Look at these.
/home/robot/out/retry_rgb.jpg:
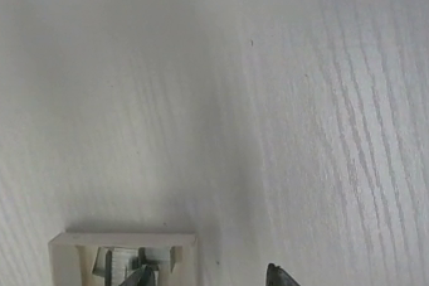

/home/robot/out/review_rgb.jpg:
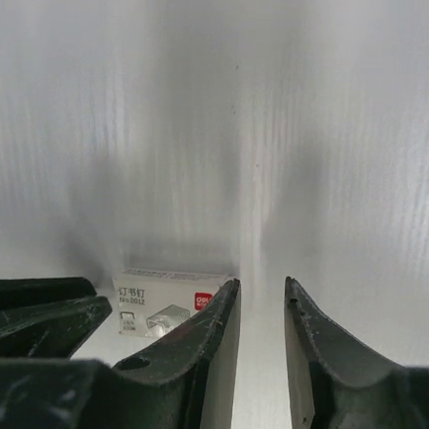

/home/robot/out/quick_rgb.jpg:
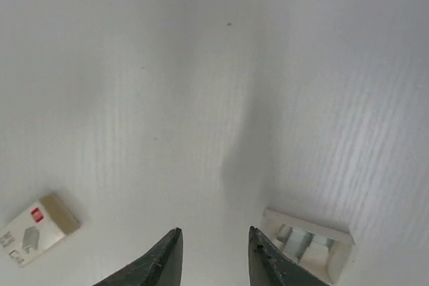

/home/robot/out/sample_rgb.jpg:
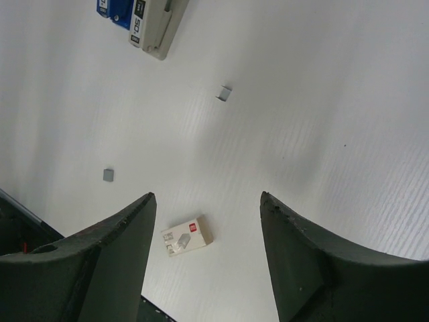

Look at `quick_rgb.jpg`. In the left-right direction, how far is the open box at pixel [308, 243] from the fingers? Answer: Something like 5.5 cm right.
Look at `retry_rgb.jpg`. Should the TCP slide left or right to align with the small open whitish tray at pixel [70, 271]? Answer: Confirmed: left.
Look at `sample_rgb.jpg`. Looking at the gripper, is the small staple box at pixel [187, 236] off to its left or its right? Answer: Should be left.
